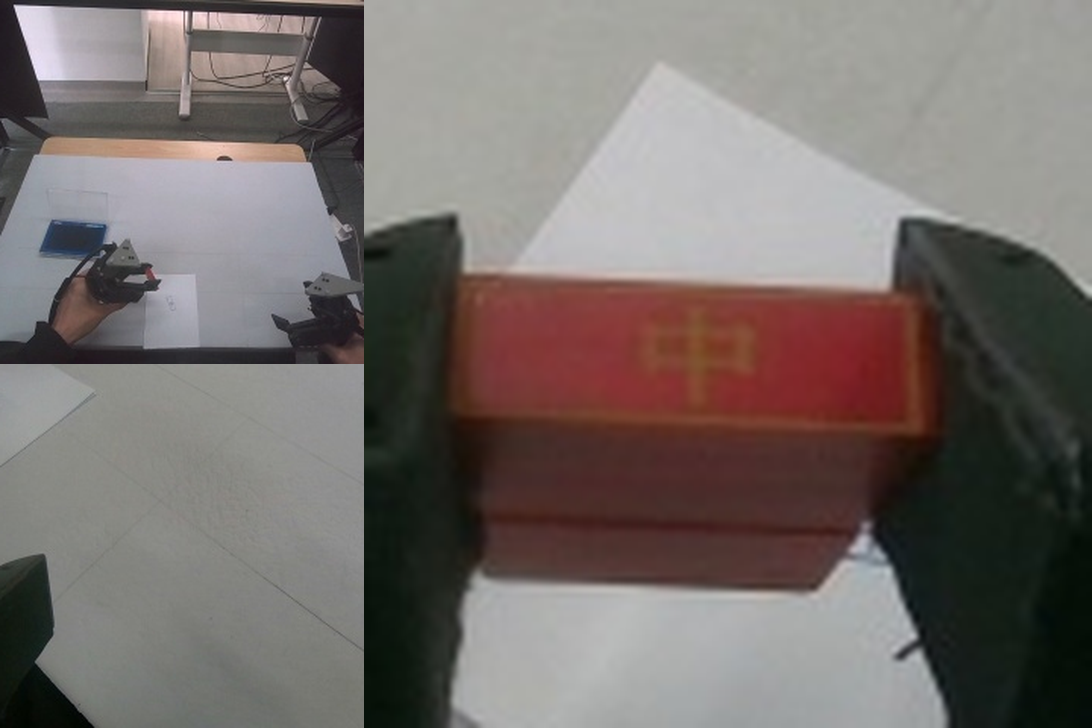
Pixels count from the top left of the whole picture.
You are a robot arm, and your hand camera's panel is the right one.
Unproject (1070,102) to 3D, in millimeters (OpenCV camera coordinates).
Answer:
(55, -42, 232)

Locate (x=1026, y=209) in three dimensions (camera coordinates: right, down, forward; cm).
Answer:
(4.6, -2.4, 22.0)

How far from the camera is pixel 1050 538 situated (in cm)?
8.5

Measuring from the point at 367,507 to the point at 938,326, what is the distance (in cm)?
4.7

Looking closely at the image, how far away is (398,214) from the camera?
0.665 ft

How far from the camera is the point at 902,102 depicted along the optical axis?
22.7 centimetres

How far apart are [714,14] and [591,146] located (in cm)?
3.5

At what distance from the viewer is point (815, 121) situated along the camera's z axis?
0.22 meters

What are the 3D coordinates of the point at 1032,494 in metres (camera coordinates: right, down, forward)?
(0.019, 0.008, 0.088)

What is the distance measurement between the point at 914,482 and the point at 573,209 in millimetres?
111

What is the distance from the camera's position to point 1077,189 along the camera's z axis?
0.22m

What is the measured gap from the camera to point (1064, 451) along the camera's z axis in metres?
0.09

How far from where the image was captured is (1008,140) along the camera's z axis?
226 mm

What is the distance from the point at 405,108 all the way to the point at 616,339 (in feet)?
0.41

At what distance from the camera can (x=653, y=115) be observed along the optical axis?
217 millimetres

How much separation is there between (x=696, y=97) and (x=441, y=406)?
13.5 centimetres

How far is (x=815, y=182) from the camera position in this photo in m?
0.22
